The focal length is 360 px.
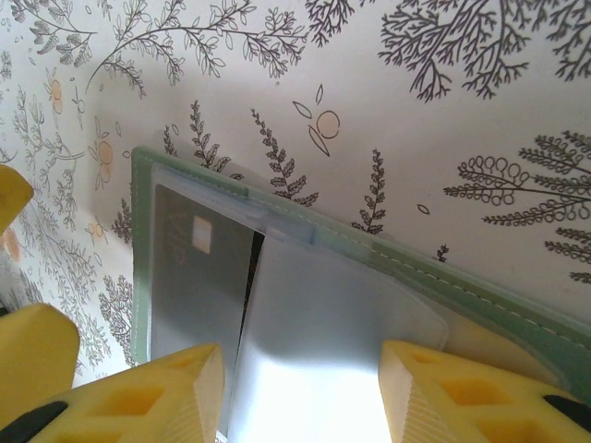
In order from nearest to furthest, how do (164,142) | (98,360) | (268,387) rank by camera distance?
(268,387), (164,142), (98,360)

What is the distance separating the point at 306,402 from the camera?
0.357 ft

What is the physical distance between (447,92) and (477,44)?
10mm

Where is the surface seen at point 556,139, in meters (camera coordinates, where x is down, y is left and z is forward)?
(-0.016, -0.049, 0.068)

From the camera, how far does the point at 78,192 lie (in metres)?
0.198

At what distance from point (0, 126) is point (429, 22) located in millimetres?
304

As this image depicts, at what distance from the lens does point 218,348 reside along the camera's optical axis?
87 millimetres

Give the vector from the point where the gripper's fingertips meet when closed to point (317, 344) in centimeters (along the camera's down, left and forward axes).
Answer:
(0.0, -0.4, 1.0)

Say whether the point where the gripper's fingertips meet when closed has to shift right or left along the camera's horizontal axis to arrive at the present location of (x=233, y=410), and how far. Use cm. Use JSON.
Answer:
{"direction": "left", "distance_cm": 2.5}

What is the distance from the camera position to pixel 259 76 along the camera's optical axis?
10.8 cm

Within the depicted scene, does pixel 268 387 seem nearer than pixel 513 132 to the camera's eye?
No

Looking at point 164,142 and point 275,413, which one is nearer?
point 275,413

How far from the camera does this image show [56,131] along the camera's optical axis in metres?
0.201

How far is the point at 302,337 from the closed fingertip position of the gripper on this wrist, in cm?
1.2

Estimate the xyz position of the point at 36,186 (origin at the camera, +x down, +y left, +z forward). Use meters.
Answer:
(-0.023, 0.172, 0.234)

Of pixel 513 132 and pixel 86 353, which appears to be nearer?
pixel 513 132

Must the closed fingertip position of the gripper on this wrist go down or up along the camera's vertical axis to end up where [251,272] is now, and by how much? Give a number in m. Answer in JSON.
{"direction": "up", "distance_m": 0.020}

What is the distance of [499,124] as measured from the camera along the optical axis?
73 mm

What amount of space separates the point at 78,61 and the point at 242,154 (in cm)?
11.9

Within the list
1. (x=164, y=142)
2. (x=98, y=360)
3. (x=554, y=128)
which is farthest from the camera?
(x=98, y=360)

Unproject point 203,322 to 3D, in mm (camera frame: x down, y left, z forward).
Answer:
(38, 35, 133)

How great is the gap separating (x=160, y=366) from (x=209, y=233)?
52mm

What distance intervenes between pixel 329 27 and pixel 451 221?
58 mm

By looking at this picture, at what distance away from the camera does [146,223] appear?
151 mm

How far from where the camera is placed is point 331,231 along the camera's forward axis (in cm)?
9.9

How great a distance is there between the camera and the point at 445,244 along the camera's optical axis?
0.084 m
